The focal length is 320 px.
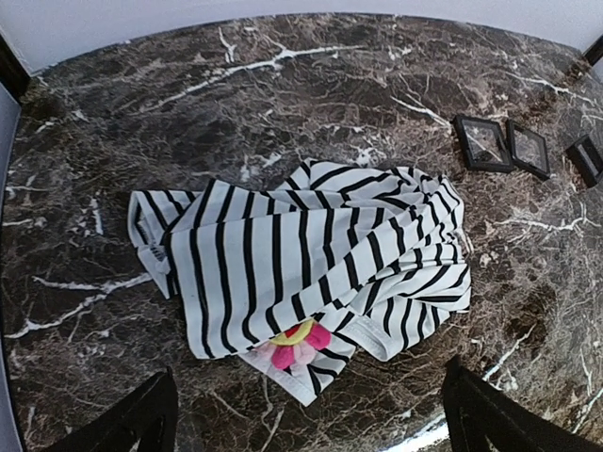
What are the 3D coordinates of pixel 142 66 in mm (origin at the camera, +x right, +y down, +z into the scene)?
(-186, -187, 324)

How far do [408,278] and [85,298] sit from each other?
0.880ft

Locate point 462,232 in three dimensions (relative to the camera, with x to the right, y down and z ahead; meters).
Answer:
(0.164, 0.009, 0.295)

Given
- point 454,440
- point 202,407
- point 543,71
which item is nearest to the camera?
point 454,440

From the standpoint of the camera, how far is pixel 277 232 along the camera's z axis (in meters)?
0.212

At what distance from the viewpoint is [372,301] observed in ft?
0.702

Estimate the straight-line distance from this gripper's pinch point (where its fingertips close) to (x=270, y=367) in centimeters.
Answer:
13.8

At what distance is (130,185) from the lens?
276 mm

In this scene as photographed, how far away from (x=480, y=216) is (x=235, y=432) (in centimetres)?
31.0

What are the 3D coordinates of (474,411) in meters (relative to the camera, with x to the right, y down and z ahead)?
(0.048, 0.051, 0.068)

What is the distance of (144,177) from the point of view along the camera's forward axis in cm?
28.0

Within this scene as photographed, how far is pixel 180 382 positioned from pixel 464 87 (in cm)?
46.4

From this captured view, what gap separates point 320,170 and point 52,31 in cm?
39.8

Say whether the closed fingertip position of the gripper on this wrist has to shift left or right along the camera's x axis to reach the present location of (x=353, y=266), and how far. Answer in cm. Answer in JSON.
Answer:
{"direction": "right", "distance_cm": 3.1}

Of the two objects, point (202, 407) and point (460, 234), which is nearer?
point (202, 407)

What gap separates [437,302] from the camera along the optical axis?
0.770 ft

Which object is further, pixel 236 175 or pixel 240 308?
pixel 236 175

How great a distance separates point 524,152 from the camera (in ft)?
1.083

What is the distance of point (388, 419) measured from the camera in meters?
0.232

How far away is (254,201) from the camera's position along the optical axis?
26.3 cm

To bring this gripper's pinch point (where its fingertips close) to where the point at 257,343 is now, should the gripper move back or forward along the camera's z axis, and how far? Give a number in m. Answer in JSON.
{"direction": "forward", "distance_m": 0.121}

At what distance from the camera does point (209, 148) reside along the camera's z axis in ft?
0.970

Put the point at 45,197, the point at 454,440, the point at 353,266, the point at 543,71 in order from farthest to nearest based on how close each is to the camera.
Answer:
the point at 543,71, the point at 45,197, the point at 353,266, the point at 454,440

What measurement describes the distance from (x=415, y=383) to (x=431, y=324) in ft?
0.178

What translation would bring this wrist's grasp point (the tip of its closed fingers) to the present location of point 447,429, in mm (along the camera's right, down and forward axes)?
(43, 10, -14)

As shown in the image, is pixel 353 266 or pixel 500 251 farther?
pixel 500 251

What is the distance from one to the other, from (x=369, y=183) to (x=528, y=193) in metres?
0.224
